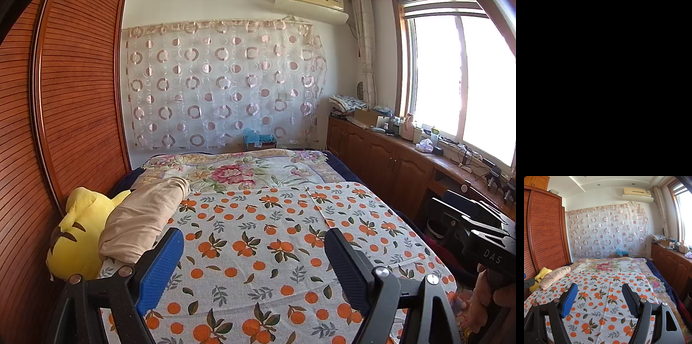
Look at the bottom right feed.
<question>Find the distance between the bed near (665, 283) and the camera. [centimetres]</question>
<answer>About 77.1 centimetres</answer>
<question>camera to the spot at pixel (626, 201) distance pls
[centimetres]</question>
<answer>About 171.2 centimetres</answer>
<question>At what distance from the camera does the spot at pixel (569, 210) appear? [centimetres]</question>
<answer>About 192.6 centimetres</answer>
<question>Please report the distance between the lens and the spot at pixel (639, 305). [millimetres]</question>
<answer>About 72 millimetres</answer>
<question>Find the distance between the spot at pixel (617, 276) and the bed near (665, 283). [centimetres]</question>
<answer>About 71.2 centimetres</answer>
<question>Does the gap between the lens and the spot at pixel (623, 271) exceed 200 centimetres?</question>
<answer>No</answer>
